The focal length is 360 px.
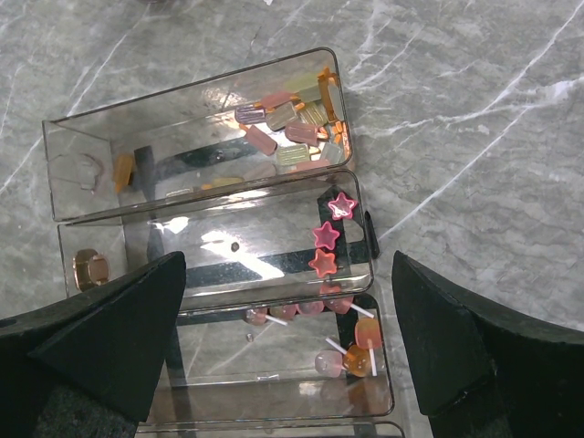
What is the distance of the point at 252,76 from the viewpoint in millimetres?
252

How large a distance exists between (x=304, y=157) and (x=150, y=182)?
0.145m

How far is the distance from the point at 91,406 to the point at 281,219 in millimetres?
221

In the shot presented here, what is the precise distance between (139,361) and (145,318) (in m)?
0.013

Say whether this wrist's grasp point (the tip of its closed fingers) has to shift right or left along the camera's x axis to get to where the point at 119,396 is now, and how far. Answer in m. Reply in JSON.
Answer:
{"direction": "left", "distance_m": 0.043}

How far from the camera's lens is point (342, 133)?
274mm

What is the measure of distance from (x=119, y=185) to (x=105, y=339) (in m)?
0.277

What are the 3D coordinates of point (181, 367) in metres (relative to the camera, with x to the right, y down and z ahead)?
(-0.106, 0.135, 0.321)

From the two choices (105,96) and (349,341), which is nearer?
(349,341)

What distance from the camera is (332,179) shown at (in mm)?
286

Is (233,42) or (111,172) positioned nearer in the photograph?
(233,42)

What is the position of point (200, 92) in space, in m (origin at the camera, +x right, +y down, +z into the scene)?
(-0.074, -0.093, 0.268)

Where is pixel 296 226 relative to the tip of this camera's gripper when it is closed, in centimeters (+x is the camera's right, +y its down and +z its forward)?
(0.3, -1.1, 14.6)

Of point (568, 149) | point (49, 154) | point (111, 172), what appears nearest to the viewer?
point (568, 149)

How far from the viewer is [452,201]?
267mm

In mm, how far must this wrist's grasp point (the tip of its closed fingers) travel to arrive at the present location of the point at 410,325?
54

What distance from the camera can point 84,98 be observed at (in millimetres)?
344

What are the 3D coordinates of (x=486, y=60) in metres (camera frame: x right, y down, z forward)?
(0.138, -0.115, 0.261)

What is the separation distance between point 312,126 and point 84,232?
0.204m

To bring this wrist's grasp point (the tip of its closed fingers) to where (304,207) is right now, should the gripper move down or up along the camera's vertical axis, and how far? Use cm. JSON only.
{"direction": "up", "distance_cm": 2.6}

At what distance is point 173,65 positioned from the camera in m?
0.321

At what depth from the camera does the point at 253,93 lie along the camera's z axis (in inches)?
11.09

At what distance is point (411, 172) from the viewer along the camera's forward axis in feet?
0.899

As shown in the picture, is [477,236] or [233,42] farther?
[233,42]

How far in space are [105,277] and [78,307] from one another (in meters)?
0.243

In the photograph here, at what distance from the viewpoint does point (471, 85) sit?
0.865 ft

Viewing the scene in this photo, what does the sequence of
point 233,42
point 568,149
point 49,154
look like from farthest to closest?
1. point 233,42
2. point 49,154
3. point 568,149
